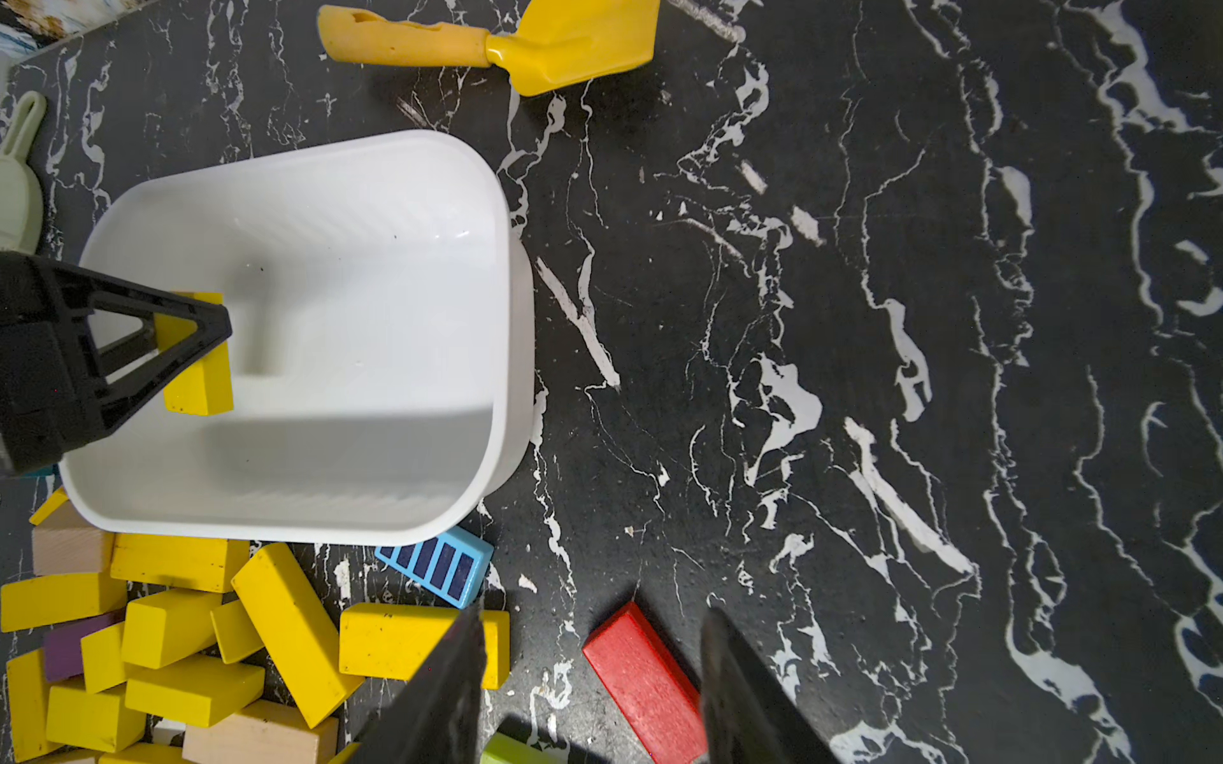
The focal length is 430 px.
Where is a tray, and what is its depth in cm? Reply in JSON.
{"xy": [371, 297], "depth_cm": 25.4}
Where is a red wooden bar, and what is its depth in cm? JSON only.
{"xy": [649, 668], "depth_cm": 19.0}
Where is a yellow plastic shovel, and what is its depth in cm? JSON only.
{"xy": [489, 47], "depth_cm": 24.4}
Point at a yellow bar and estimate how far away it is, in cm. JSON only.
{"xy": [396, 638], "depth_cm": 22.0}
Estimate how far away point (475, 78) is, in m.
0.259
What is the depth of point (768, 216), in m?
0.213
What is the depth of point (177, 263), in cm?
24.8
